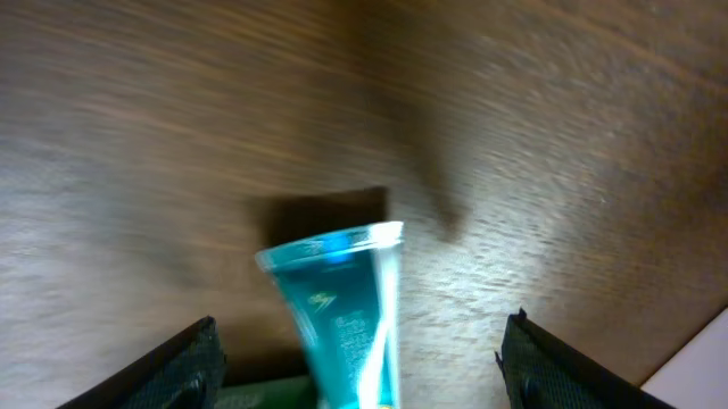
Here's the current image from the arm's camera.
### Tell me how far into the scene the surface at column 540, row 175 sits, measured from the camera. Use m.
About 0.10 m

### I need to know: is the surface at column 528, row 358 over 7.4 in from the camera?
Nope

